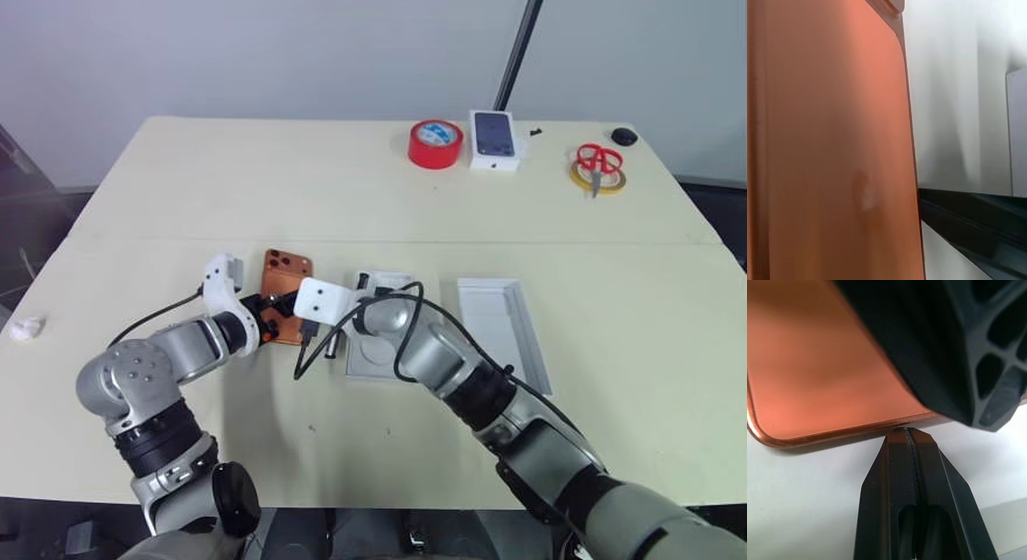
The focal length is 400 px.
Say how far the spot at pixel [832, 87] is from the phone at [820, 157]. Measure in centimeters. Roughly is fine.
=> 2 centimetres
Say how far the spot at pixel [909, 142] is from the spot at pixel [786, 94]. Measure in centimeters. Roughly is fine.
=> 7 centimetres
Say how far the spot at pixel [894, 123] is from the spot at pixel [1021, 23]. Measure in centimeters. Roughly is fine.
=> 15 centimetres
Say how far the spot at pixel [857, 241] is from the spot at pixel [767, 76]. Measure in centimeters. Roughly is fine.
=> 5 centimetres
